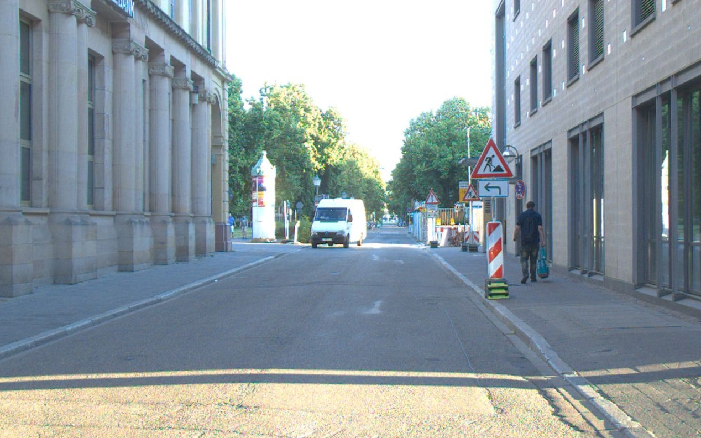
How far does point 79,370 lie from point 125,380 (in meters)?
1.12

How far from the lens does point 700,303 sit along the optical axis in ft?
41.2

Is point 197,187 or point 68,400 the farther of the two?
point 197,187

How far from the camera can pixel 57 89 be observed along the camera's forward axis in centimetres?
1971

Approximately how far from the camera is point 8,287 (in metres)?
16.6

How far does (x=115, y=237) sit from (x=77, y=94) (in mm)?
4801

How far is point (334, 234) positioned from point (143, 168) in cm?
2109

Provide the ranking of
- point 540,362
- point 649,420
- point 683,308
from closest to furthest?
point 649,420, point 540,362, point 683,308

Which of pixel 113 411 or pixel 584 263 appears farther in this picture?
pixel 584 263

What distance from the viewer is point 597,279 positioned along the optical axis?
731 inches

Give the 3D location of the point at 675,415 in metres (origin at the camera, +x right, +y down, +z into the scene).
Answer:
(2.58, 1.49, 6.96)

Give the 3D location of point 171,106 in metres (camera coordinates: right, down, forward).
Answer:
(-6.01, -3.60, 30.43)

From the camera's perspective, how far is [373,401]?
772cm

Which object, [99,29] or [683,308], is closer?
[683,308]

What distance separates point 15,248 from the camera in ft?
54.7

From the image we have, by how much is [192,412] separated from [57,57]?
1419cm

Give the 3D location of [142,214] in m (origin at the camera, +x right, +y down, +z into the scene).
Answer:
(-5.73, -0.12, 25.10)

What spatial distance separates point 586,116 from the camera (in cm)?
1959

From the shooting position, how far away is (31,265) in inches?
683

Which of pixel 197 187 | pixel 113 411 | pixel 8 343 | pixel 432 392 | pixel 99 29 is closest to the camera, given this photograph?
pixel 113 411

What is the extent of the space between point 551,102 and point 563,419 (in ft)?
58.8

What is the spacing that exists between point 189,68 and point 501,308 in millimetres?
19231

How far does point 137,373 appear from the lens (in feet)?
30.4
